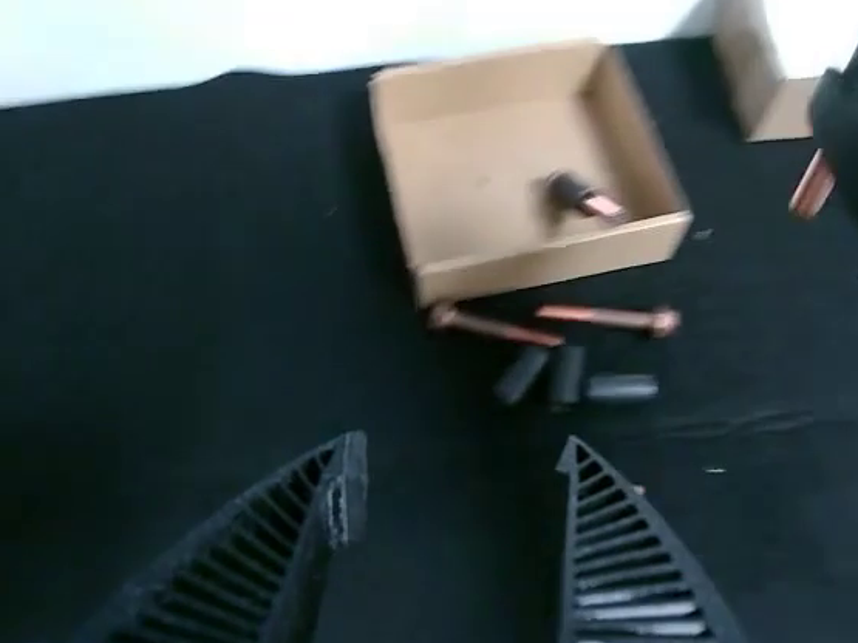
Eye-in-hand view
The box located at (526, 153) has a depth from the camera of 0.45 m.
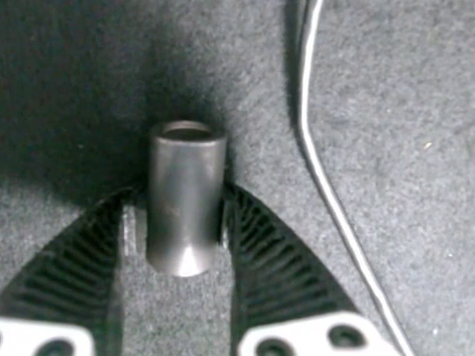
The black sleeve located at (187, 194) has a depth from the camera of 0.11 m.
